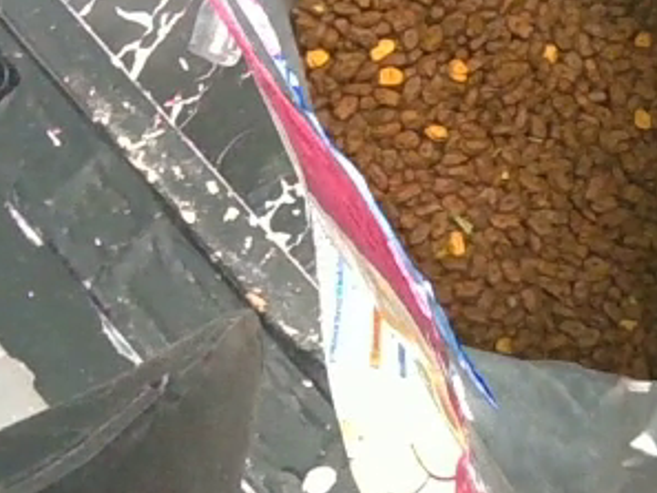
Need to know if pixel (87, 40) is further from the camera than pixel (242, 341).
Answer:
yes
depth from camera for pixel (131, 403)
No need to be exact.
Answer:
~11 centimetres
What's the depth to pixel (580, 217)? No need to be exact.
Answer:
~29 centimetres
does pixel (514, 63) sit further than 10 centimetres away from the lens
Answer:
yes
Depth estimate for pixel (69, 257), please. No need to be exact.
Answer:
~51 centimetres
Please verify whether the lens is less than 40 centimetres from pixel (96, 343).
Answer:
no
